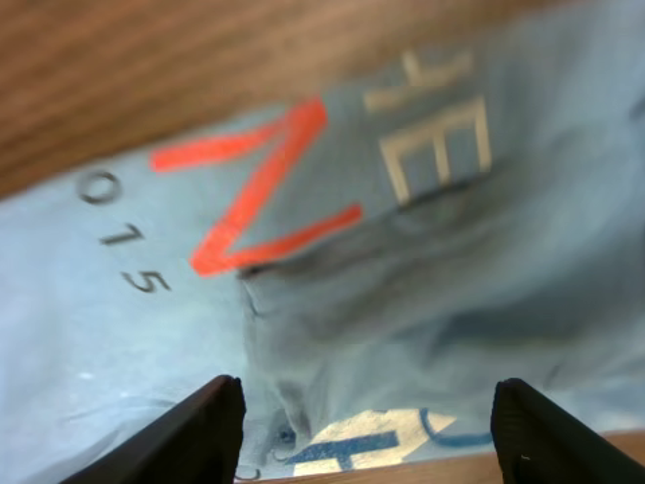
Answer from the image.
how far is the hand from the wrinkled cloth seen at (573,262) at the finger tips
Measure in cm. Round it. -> 9 cm
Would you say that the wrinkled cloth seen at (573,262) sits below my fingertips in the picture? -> no
